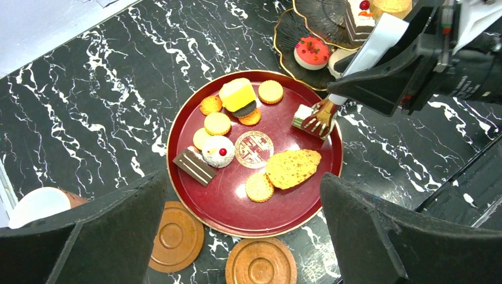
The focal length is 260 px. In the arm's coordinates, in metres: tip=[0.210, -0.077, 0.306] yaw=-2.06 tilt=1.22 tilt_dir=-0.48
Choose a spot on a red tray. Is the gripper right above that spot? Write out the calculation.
Red tray: pixel (220, 205)
Where the gripper would land: (248, 214)
Gap right in the image ≈ -0.047 m
Gap up in the image ≈ 0.014 m
Image right, in the arm's axes = (cos(yaw), sin(yaw)) = (cos(-2.06), sin(-2.06)) = (-0.470, -0.883)
Image up, in the arm's axes = (-sin(yaw), cos(yaw)) = (0.883, -0.470)
Move = gap right * image right + gap up * image up = -0.047 * (-0.470, -0.883) + 0.014 * (0.883, -0.470) = (0.034, 0.035) m
New position = tip + move = (0.210, -0.077) + (0.034, 0.035) = (0.244, -0.042) m
Length of the move = sqrt(0.034^2 + 0.035^2) = 0.049 m
Lined up (within 0.02 m)? 0.049 >= 0.02, so no
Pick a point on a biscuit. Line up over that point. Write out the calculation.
Biscuit: pixel (258, 186)
Where the gripper would land: (248, 214)
Gap right in the image ≈ 0.018 m
Gap up in the image ≈ 0.043 m
Image right, in the arm's axes = (cos(yaw), sin(yaw)) = (cos(-2.06), sin(-2.06)) = (-0.470, -0.883)
Image up, in the arm's axes = (-sin(yaw), cos(yaw)) = (0.883, -0.470)
Move = gap right * image right + gap up * image up = 0.018 * (-0.470, -0.883) + 0.043 * (0.883, -0.470) = (0.030, -0.036) m
New position = tip + move = (0.210, -0.077) + (0.030, -0.036) = (0.240, -0.113) m
Length of the move = sqrt(0.030^2 + (-0.036)^2) = 0.047 m
Lined up before the move (within 0.02 m)? 0.047 >= 0.02, so no
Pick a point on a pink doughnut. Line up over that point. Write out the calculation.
Pink doughnut: pixel (312, 53)
Where the gripper would land: (248, 214)
Gap right in the image ≈ 0.121 m
Gap up in the image ≈ 0.289 m
Image right, in the arm's axes = (cos(yaw), sin(yaw)) = (cos(-2.06), sin(-2.06)) = (-0.470, -0.883)
Image up, in the arm's axes = (-sin(yaw), cos(yaw)) = (0.883, -0.470)
Move = gap right * image right + gap up * image up = 0.121 * (-0.470, -0.883) + 0.289 * (0.883, -0.470) = (0.198, -0.243) m
New position = tip + move = (0.210, -0.077) + (0.198, -0.243) = (0.408, -0.320) m
Length of the move = sqrt(0.198^2 + (-0.243)^2) = 0.313 m
Lined up before the move (within 0.02 m)? 0.313 >= 0.02, so no
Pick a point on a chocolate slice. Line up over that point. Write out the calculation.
Chocolate slice: pixel (190, 163)
Where the gripper would land: (248, 214)
Gap right in the image ≈ -0.094 m
Gap up in the image ≈ 0.079 m
Image right, in the arm's axes = (cos(yaw), sin(yaw)) = (cos(-2.06), sin(-2.06)) = (-0.470, -0.883)
Image up, in the arm's axes = (-sin(yaw), cos(yaw)) = (0.883, -0.470)
Move = gap right * image right + gap up * image up = -0.094 * (-0.470, -0.883) + 0.079 * (0.883, -0.470) = (0.114, 0.046) m
New position = tip + move = (0.210, -0.077) + (0.114, 0.046) = (0.324, -0.031) m
Length of the move = sqrt(0.114^2 + 0.046^2) = 0.123 m
Lined up before the move (within 0.02 m)? 0.123 >= 0.02, so no
